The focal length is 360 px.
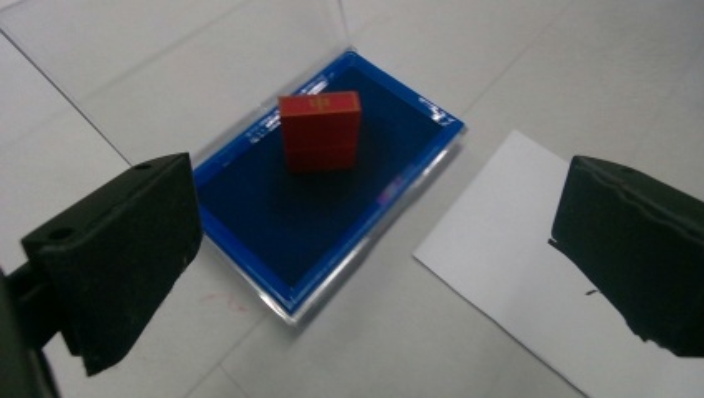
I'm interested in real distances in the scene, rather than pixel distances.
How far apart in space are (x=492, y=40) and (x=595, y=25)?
0.086m

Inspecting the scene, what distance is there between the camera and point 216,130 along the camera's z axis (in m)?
0.203

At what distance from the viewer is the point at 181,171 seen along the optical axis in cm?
8.2

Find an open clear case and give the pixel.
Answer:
(324, 216)

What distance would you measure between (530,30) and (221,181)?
0.239 meters

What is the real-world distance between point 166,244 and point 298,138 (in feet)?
0.296

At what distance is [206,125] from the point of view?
0.204 metres

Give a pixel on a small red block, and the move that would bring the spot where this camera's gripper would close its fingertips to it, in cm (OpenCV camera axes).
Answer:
[321,130], offset (-1.8, -2.5, 4.7)

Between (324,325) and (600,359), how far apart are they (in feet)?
0.404

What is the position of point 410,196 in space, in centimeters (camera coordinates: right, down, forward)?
(3.1, -0.1, 19.0)

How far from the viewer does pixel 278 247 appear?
15.9 centimetres

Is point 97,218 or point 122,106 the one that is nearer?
point 97,218

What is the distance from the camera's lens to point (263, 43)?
23.6 cm

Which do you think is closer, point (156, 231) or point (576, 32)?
point (156, 231)

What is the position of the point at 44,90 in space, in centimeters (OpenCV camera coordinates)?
(-18.1, -6.4, 21.0)

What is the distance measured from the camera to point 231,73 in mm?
223

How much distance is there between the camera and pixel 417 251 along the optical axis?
0.176 metres

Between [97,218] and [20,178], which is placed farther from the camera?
[20,178]

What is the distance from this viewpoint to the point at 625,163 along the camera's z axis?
0.687ft
